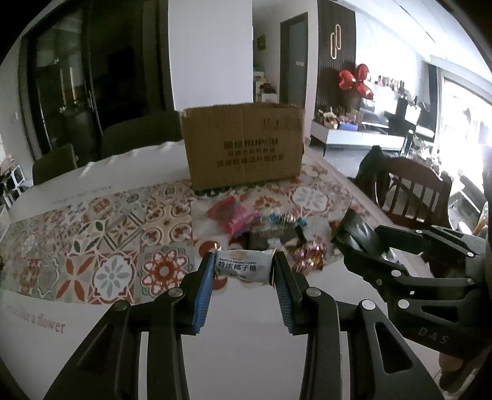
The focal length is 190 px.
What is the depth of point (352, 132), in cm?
202.8
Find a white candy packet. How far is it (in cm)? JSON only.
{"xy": [250, 266], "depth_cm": 11.5}
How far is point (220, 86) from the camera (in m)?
1.152
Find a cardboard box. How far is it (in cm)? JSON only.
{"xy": [238, 143], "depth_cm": 32.3}
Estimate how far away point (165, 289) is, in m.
0.214
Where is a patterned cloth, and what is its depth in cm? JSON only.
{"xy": [130, 245], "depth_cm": 26.9}
